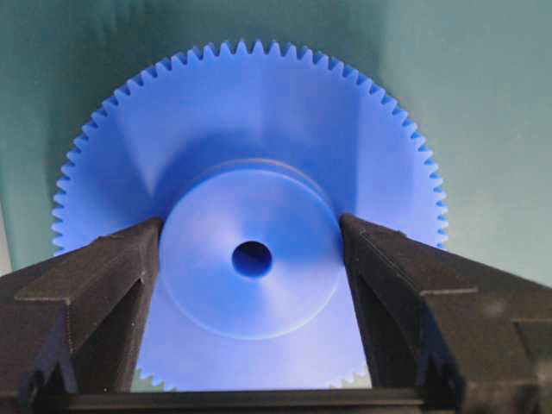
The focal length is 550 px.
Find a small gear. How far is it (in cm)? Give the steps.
Location: (244, 146)
Opposite edges: (144, 375), (340, 62)
Apparent span = √((340 - 144)² + (375 - 62)²) = 369 px
Actual span ≈ 11.7 cm
Distance = focal length · actual span / apparent span = 550 · 11.7 / 369 = 17.4 cm
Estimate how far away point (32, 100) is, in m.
0.17
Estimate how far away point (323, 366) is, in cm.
17.8
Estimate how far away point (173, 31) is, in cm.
16.6
